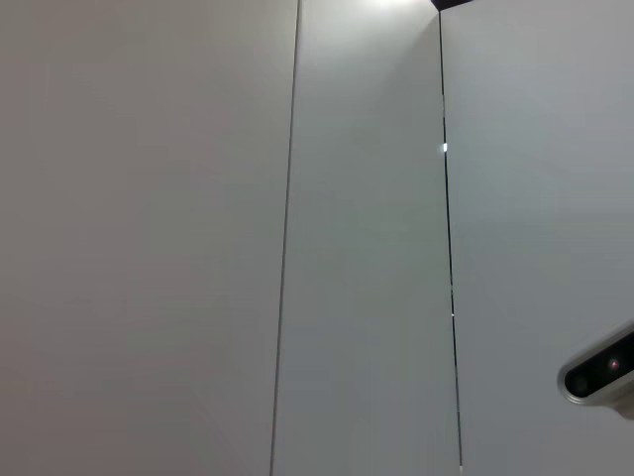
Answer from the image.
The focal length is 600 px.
Which lies at a shorter distance from the camera: the point at (514, 260) or the point at (331, 398)?
=> The point at (331, 398).
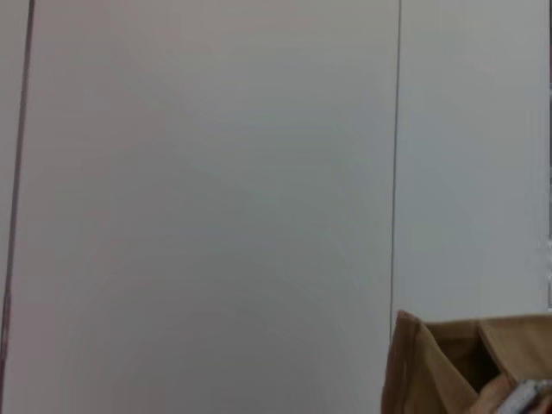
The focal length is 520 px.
Which lies at a shorter distance from the camera: the point at (525, 221) or the point at (81, 370)?
=> The point at (81, 370).
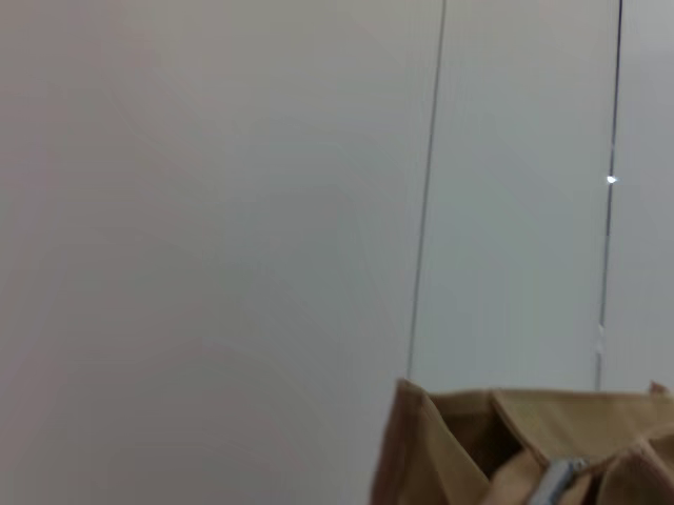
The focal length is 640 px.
Which lies at a shorter distance from the camera: the point at (489, 281) or the point at (336, 86)?
=> The point at (336, 86).
